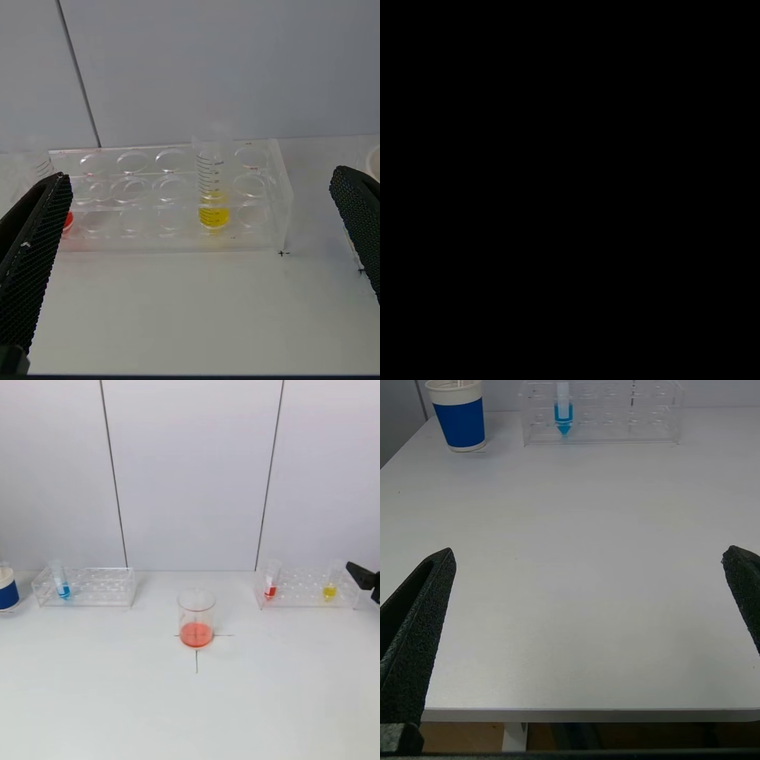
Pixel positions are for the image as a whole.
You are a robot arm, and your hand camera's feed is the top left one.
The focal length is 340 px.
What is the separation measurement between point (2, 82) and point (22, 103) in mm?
32

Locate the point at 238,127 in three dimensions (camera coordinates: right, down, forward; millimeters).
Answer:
(60, -79, 440)

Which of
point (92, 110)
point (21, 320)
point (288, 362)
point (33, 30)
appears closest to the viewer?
point (21, 320)

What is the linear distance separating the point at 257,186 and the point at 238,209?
2.7 centimetres

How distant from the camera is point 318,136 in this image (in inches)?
17.67

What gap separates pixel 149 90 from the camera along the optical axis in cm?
40.0

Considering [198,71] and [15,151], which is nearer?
[198,71]

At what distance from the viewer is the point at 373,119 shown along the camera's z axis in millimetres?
433

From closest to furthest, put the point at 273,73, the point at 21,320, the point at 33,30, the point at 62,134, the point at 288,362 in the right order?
the point at 21,320 → the point at 288,362 → the point at 33,30 → the point at 273,73 → the point at 62,134

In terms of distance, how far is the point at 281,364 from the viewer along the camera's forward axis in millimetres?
254

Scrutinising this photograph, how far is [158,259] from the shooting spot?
324 millimetres

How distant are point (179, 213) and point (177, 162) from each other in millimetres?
49

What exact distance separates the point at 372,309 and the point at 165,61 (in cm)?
31.0

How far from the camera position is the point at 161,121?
43.1 cm

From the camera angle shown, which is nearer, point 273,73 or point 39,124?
point 273,73

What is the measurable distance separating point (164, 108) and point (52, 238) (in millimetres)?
333

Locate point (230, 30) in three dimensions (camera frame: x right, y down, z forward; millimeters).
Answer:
(41, -163, 355)

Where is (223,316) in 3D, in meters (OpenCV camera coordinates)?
(0.027, 0.104, 0.282)

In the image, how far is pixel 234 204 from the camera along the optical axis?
290 mm

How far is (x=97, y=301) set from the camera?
295 mm

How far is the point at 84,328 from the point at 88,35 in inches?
11.29

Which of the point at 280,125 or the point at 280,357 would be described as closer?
the point at 280,357

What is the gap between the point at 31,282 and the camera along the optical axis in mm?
89
